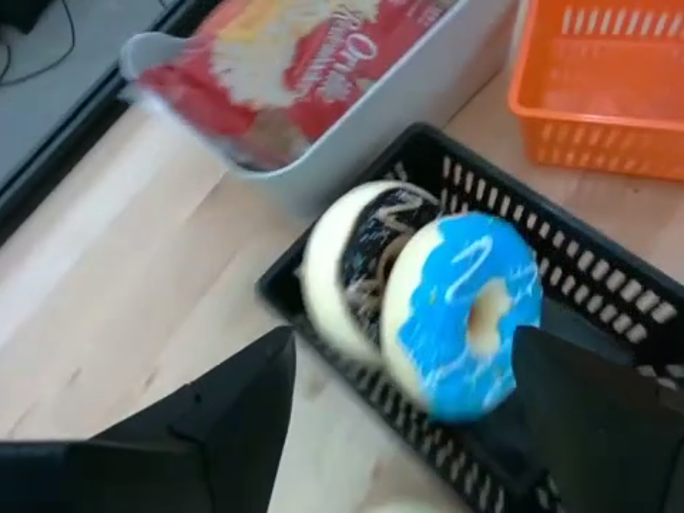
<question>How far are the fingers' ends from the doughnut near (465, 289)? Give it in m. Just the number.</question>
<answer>0.066</answer>
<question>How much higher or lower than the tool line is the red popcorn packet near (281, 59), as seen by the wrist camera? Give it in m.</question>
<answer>up by 0.072</answer>
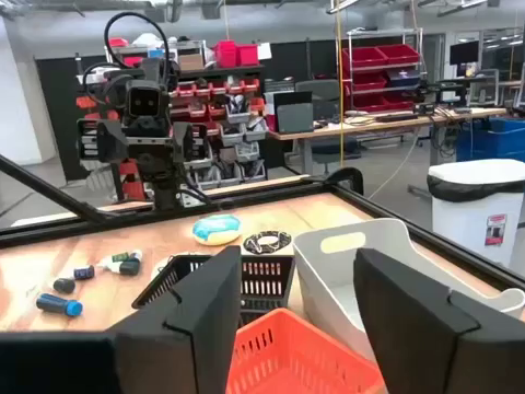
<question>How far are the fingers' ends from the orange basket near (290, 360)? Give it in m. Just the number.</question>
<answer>0.220</answer>
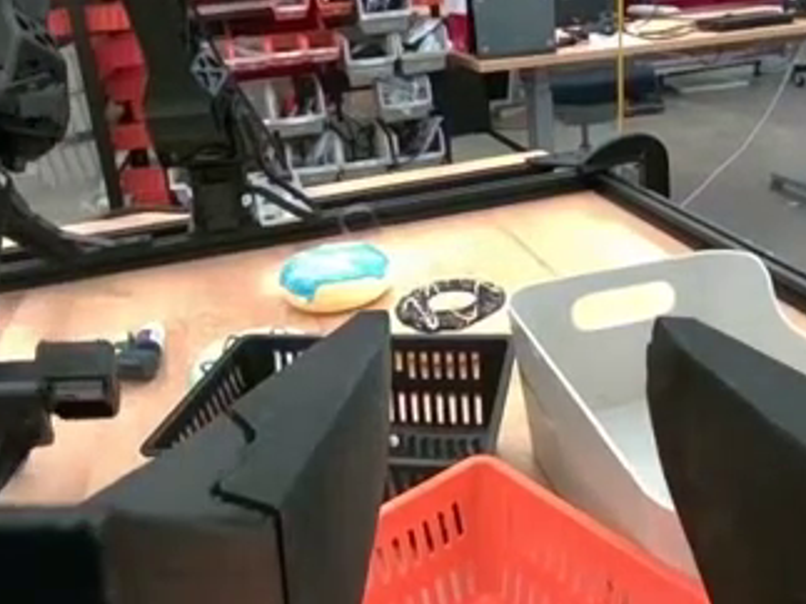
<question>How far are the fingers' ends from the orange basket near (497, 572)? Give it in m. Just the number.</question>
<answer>0.221</answer>
